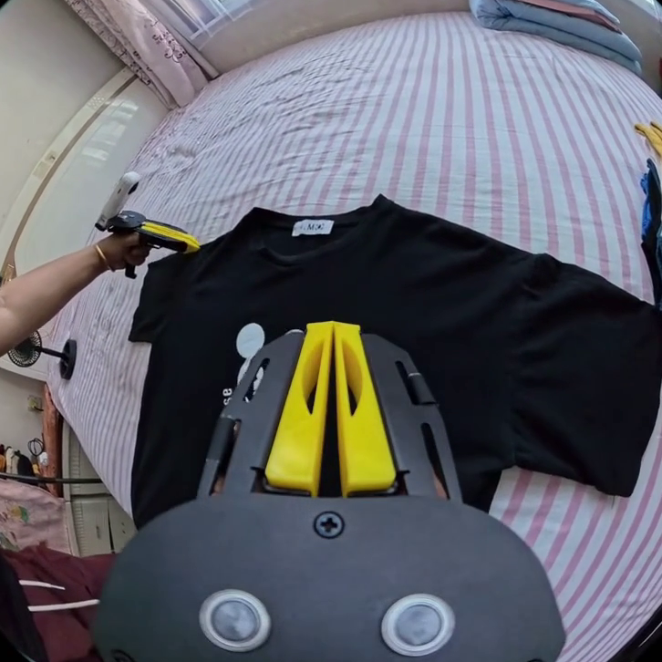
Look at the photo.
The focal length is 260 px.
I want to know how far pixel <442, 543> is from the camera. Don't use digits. four centimetres
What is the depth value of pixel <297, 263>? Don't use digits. thirty-four centimetres
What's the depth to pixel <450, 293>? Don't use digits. twenty-five centimetres
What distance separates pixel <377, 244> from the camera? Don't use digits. thirty centimetres
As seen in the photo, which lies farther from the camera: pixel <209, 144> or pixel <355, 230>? pixel <209, 144>
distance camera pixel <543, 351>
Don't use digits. nineteen centimetres
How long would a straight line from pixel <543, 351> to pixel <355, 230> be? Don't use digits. twenty-six centimetres
